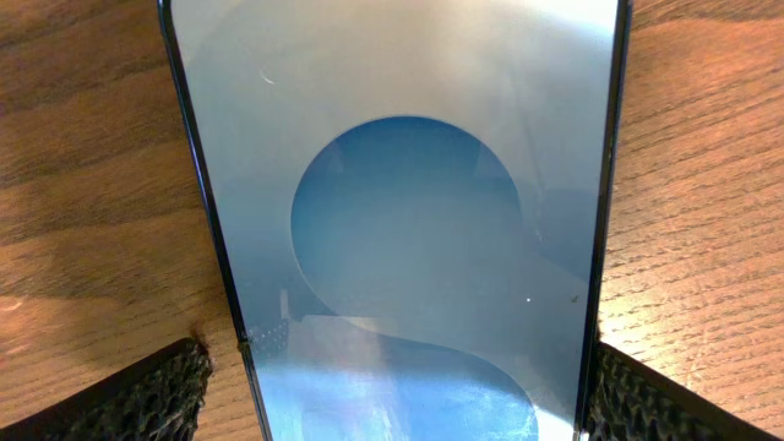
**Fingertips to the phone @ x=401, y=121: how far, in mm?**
approx. 56 mm

